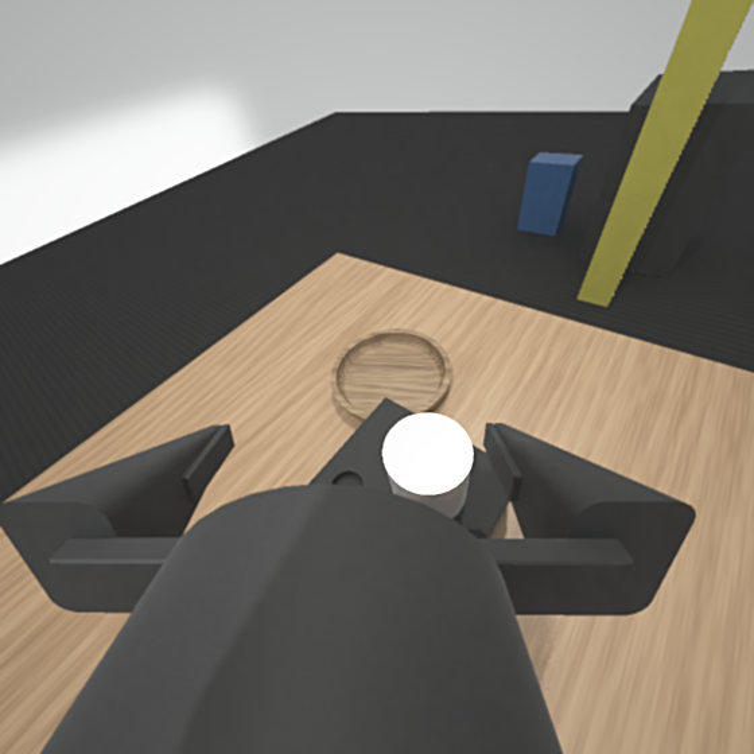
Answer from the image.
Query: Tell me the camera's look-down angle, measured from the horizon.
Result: 49°.
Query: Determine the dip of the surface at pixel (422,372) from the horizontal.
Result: 0°.
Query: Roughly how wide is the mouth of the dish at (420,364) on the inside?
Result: 9.0cm.
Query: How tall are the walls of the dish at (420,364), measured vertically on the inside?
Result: 1.1cm.
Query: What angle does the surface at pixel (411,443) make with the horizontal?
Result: 0°.
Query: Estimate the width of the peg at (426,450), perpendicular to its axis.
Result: 3.7cm.
